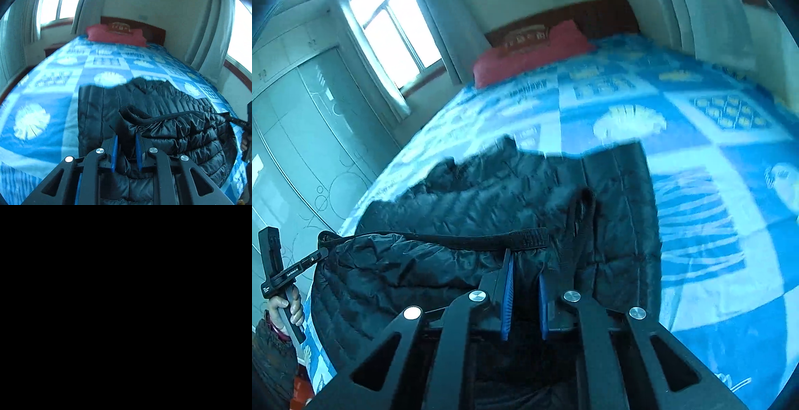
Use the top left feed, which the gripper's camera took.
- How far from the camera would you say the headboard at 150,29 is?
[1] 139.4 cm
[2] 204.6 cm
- 1
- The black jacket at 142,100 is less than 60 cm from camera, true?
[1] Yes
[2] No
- 1
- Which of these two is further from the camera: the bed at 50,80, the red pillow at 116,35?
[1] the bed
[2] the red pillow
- 2
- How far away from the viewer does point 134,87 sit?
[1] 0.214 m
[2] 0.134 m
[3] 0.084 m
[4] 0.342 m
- 4
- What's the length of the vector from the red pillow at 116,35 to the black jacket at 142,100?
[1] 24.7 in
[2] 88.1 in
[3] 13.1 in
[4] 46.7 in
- 4
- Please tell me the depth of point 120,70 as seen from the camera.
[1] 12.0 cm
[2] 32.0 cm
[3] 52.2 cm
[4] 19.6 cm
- 3
